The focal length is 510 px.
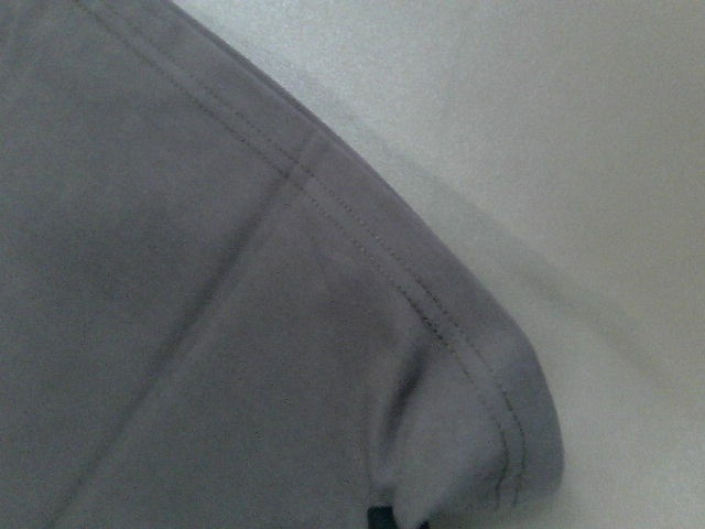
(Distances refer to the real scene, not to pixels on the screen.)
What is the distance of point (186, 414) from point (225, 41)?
138 mm

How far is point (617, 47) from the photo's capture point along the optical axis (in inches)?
6.97

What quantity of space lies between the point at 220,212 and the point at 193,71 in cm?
5.6

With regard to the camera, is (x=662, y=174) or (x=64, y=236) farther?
(x=64, y=236)

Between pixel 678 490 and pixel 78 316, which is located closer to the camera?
pixel 678 490

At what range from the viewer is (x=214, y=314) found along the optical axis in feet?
0.602

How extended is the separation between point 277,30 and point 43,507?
0.197 m

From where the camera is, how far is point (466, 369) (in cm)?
16.2

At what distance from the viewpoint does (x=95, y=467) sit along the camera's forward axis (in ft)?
0.611

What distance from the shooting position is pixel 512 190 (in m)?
0.178

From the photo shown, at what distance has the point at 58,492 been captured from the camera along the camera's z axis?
0.187 m

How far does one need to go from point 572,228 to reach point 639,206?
0.077 ft

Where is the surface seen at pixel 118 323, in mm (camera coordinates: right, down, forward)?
(-88, 23, 190)

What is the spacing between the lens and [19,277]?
0.646ft

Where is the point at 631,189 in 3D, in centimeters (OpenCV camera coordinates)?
(9.5, -2.5, 17.4)

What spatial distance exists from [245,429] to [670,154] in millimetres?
174

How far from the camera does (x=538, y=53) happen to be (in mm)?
179

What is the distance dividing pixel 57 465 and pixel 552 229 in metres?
0.198

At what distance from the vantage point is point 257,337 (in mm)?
181

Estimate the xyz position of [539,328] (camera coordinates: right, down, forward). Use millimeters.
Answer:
(63, 23, 174)

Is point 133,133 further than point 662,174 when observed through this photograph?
Yes
